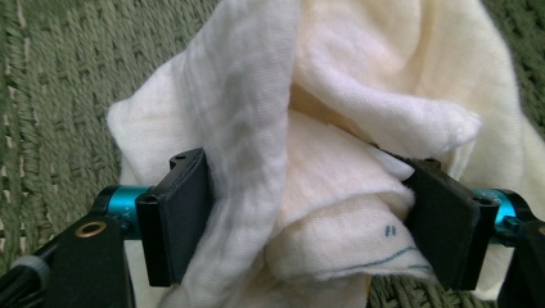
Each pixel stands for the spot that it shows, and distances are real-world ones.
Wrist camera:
The estimated distance from the spot at column 35, row 205 to the spot at column 519, row 13 is 23 centimetres.
When the spot at column 88, row 82 and the spot at column 447, row 190 are compared by distance to the camera, the closer is the spot at column 447, row 190.
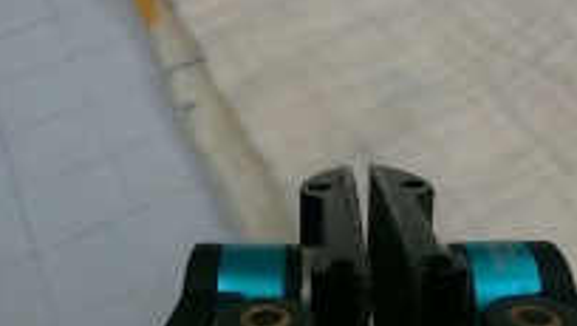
The estimated distance from the spot at column 448, row 29 to the cloth at column 550, row 43 is 3 centimetres.
When the spot at column 448, row 29 and the spot at column 417, row 256 are compared by distance to the camera, the closer is the spot at column 417, row 256.
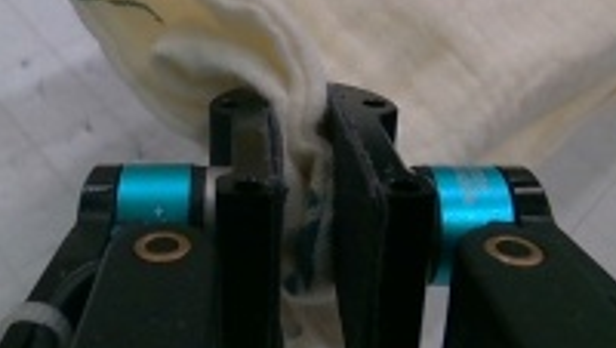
The estimated distance from the spot at column 217, row 287 to the spot at column 549, row 331 is 3 centimetres.
When the spot at column 549, row 331 and the spot at column 29, row 106 are compared by distance to the camera, the closer is the spot at column 549, row 331.
